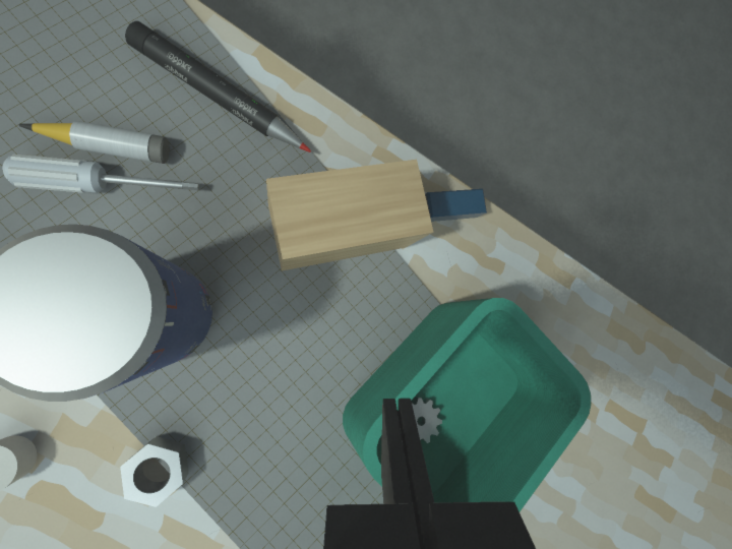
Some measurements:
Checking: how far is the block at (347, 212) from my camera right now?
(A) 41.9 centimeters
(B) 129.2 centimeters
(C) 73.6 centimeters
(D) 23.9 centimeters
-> D
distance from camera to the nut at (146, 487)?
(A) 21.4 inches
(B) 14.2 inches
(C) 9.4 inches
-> C
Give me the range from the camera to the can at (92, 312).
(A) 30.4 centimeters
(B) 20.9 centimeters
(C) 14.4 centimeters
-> C
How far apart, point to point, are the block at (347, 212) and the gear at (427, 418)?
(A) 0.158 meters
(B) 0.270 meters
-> A
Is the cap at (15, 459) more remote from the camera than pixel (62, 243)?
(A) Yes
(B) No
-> A
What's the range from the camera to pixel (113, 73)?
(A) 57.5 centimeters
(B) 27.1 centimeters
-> B
